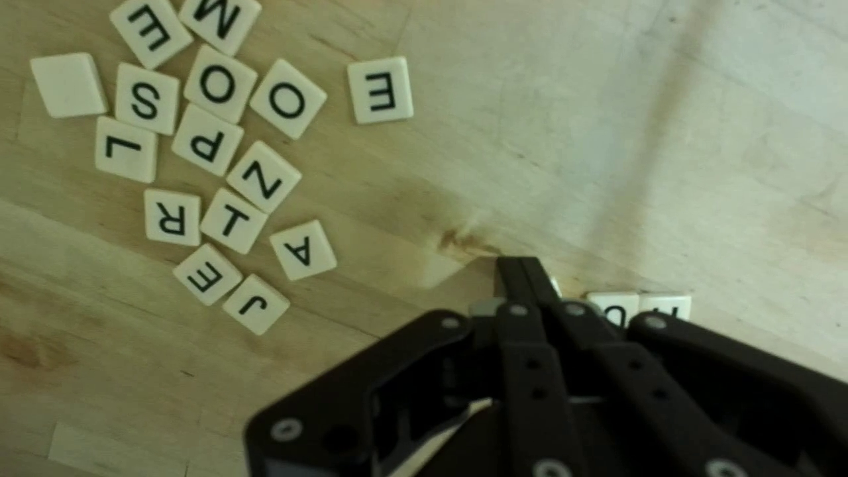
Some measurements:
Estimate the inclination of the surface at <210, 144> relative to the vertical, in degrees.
90
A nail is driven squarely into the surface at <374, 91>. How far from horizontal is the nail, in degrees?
90
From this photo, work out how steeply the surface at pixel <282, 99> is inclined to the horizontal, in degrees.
1
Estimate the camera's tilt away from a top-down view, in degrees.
21
